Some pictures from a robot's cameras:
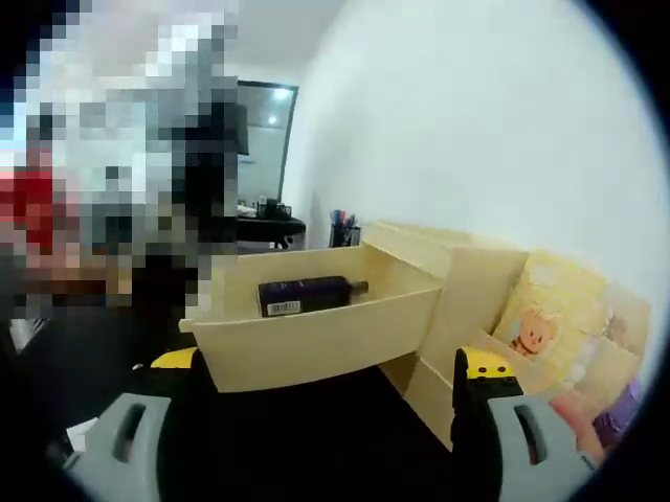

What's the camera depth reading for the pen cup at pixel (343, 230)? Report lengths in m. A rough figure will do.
0.63 m
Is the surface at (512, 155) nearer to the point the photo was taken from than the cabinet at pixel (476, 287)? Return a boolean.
False
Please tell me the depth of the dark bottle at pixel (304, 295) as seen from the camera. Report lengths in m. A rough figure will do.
0.20 m
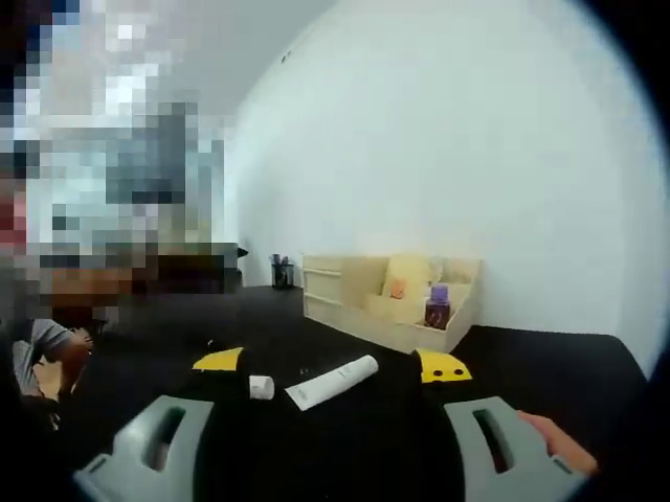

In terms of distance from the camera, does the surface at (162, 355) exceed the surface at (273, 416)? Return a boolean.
True
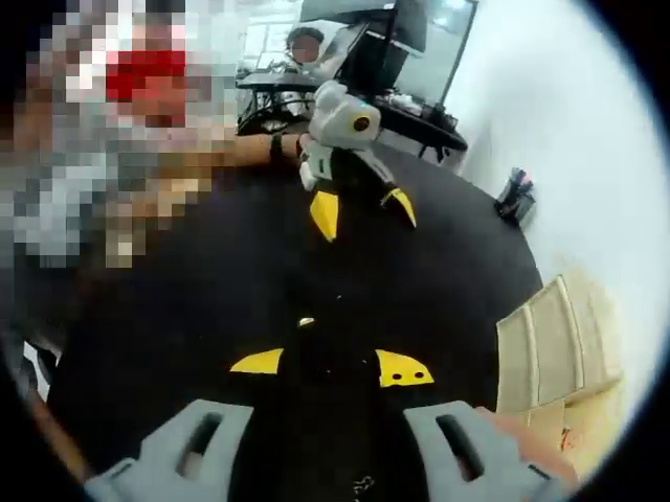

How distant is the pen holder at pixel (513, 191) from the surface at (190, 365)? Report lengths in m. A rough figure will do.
0.69 m
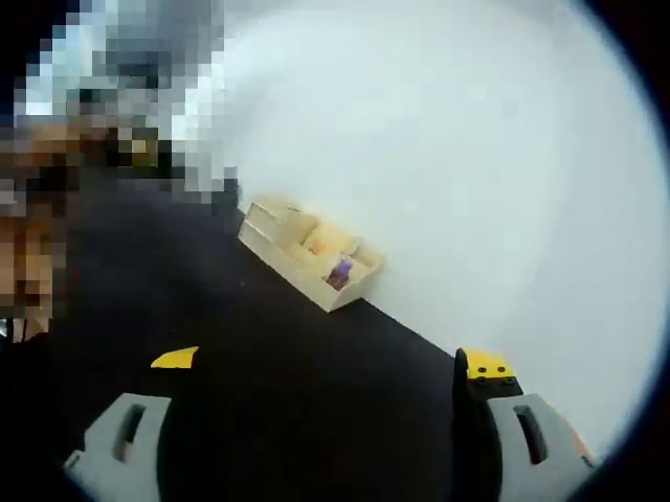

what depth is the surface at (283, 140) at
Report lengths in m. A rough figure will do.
0.81 m
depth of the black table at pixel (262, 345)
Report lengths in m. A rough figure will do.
0.27 m
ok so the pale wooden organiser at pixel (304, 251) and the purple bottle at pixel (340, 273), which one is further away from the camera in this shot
The pale wooden organiser
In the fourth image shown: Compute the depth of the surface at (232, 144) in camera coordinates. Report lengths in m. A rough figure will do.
0.98 m
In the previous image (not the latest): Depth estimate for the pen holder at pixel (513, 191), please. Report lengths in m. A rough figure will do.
0.41 m
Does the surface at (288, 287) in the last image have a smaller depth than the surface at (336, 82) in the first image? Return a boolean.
True
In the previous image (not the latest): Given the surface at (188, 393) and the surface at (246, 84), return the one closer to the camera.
The surface at (188, 393)
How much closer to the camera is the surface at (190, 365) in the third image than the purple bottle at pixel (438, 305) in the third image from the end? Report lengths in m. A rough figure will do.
0.16 m
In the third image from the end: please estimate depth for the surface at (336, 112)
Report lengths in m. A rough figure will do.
0.73 m
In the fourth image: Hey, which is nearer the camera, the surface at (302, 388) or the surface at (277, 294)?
The surface at (302, 388)
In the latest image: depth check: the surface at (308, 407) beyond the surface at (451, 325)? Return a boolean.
False
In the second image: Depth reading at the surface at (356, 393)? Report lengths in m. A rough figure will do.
0.22 m
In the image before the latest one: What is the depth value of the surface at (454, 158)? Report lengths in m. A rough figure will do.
1.14 m
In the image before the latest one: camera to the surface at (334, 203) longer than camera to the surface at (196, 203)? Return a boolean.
False
